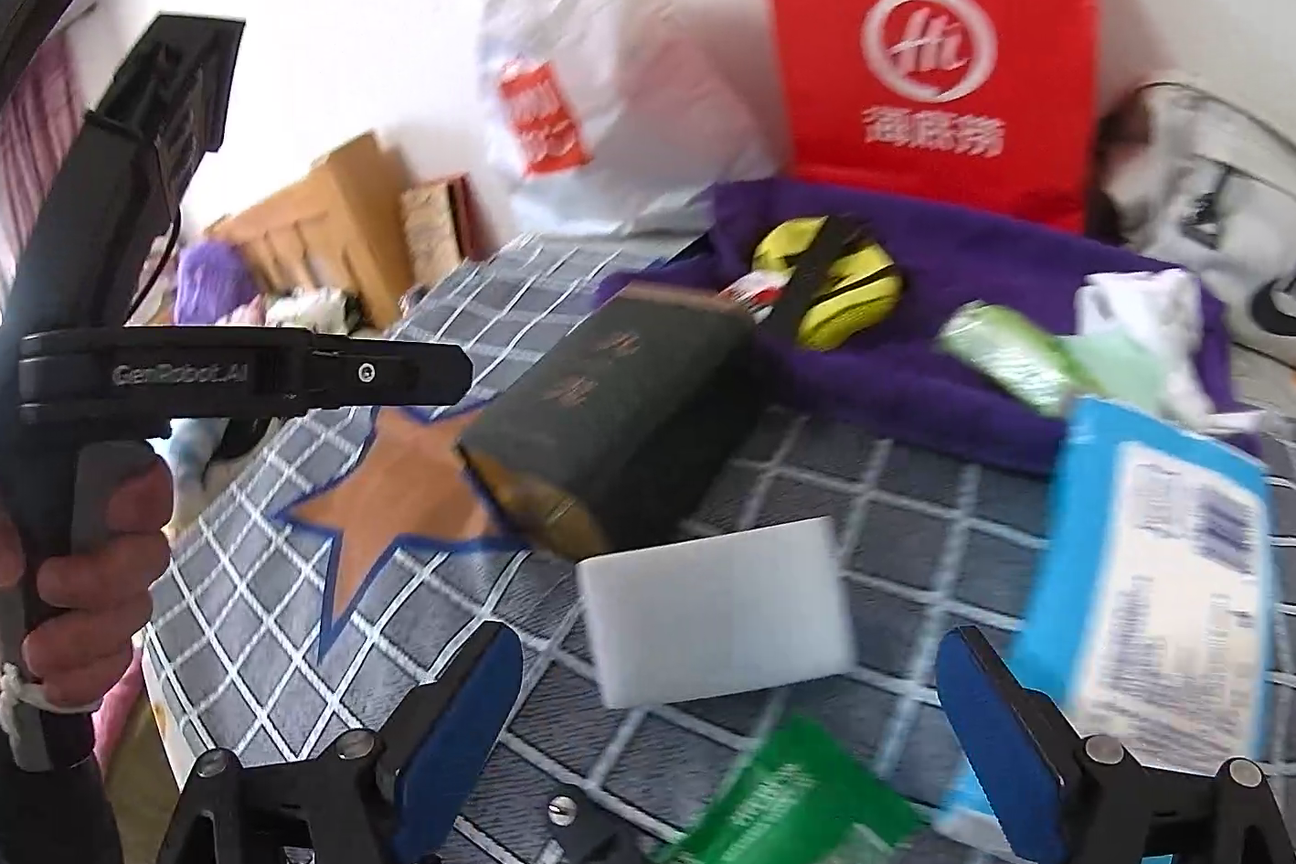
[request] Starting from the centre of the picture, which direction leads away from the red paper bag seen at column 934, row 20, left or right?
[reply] Left
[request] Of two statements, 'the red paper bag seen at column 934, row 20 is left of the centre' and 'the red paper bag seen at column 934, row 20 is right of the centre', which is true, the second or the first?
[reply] The second
